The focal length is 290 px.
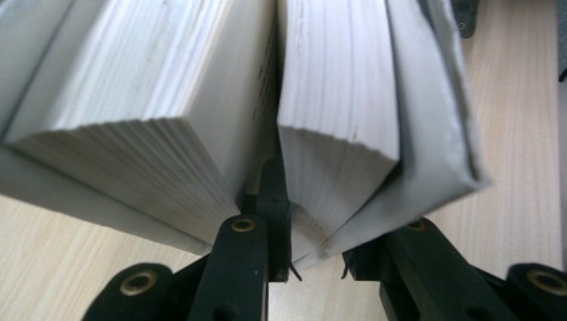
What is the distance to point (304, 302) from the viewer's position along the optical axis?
21.6 centimetres

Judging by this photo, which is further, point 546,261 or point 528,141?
point 528,141

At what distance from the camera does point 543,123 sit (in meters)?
0.231

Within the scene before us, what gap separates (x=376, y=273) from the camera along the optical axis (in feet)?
0.268

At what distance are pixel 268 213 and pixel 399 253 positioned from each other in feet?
0.111

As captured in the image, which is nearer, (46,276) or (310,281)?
(310,281)

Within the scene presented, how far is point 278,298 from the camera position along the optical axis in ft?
0.721

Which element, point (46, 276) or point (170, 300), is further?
point (46, 276)

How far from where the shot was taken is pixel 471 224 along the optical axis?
21.5cm

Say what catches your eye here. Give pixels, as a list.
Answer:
- cover (433,121)

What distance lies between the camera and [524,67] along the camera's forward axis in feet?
0.824

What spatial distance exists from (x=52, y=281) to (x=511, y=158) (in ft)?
1.310

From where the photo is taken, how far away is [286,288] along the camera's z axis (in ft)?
0.727

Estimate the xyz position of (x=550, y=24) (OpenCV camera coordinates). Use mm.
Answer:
(241, -123, 261)

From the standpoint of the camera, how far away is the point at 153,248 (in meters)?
0.250

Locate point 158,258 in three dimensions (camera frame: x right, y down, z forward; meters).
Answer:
(-0.107, 0.083, 0.246)

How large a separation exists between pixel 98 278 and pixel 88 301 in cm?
1.8

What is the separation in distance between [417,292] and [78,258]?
0.978 feet
